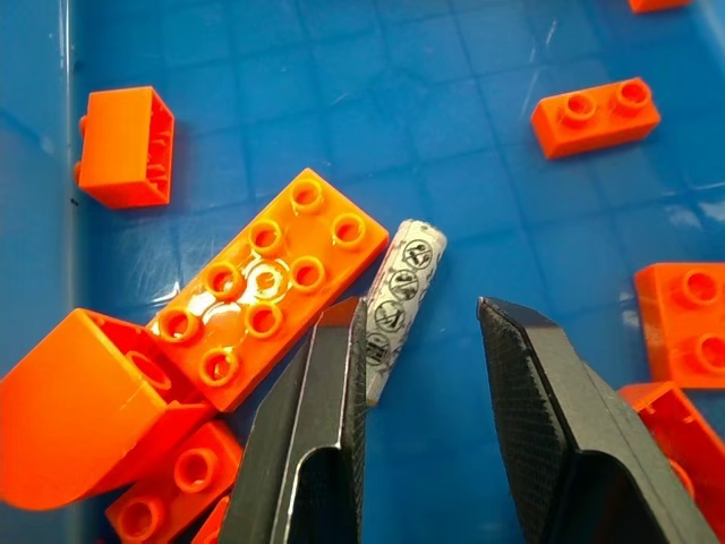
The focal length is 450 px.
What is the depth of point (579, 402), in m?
0.064
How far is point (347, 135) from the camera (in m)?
0.148
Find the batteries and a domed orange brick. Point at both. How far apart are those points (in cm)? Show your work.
Batteries: at (399, 298), depth: about 11.8 cm
Domed orange brick: at (68, 408), depth: about 8.8 cm
Difference across the image: about 7.1 cm
Depth difference = 11.8 - 8.8 = 3.0 cm
Distance = sqrt(difference across the image^2 + depth difference^2) = sqrt(7.1^2 + 3.0^2) = 7.7 cm
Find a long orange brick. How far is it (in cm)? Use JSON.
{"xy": [272, 289], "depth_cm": 11.9}
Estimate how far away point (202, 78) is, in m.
0.156
